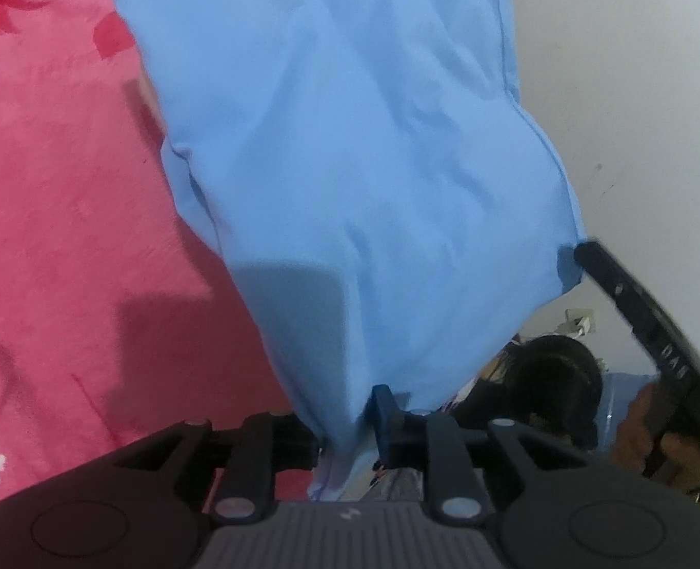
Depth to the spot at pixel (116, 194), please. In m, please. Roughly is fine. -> 0.20 m
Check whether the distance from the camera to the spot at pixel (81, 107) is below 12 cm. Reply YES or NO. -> NO
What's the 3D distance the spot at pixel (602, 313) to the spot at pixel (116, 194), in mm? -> 1311 mm
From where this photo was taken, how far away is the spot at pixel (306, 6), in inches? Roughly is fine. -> 5 in
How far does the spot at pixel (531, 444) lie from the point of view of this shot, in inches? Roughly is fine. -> 3 in
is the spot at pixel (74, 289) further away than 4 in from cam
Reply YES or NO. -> YES
